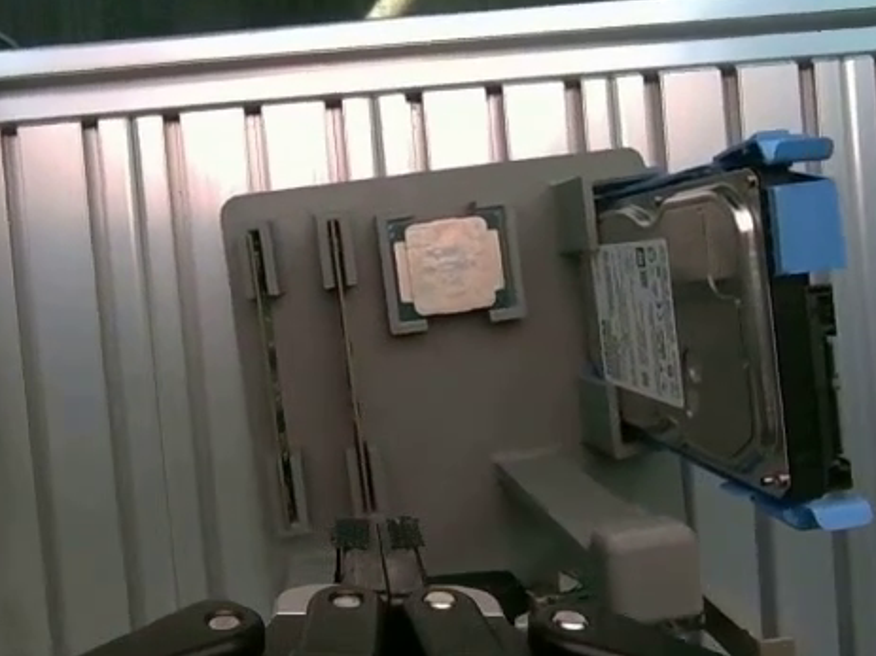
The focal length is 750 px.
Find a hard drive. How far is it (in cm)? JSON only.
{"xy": [718, 333], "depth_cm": 24.0}
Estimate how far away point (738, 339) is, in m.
0.229
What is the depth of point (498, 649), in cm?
9.0
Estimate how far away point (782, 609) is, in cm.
37.6
